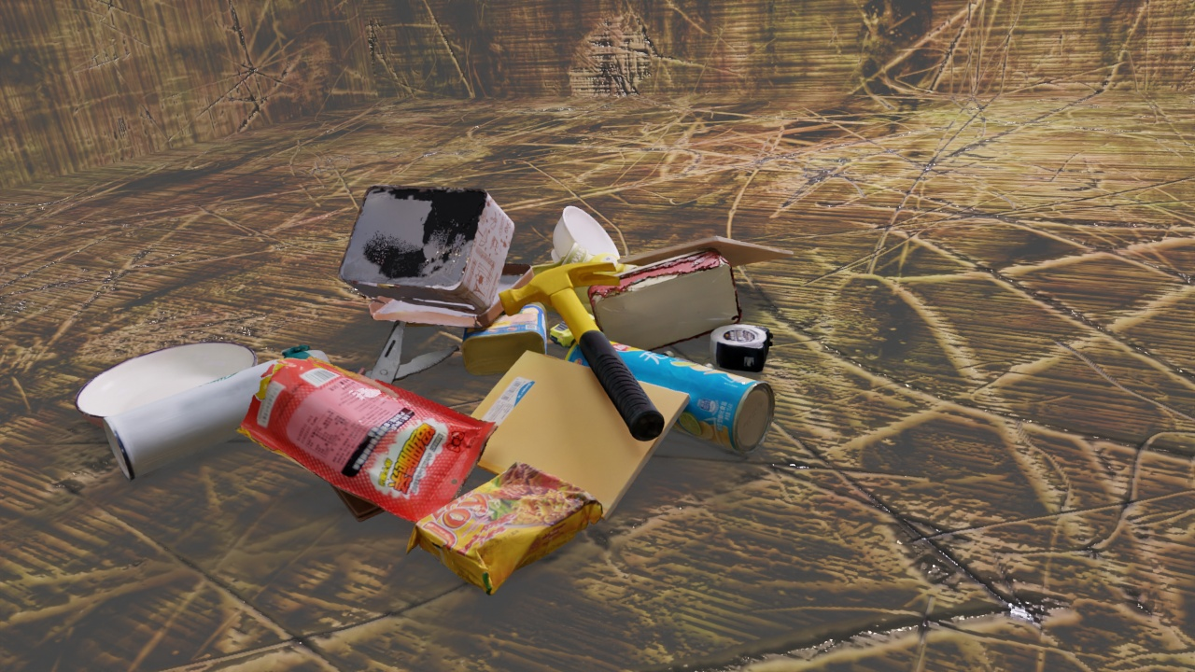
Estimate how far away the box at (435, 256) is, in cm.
104.1
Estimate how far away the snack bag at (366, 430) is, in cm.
77.4
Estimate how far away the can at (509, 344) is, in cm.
101.8
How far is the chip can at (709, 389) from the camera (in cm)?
84.4
